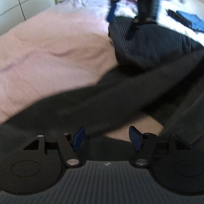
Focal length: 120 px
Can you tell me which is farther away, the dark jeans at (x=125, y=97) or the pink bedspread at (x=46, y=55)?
The pink bedspread
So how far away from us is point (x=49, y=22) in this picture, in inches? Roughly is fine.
~19 inches
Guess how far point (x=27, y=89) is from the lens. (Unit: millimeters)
~240 millimeters
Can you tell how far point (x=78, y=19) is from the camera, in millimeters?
~441 millimeters
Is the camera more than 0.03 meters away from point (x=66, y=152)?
Yes
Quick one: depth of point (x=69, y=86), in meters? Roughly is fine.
~0.24 meters
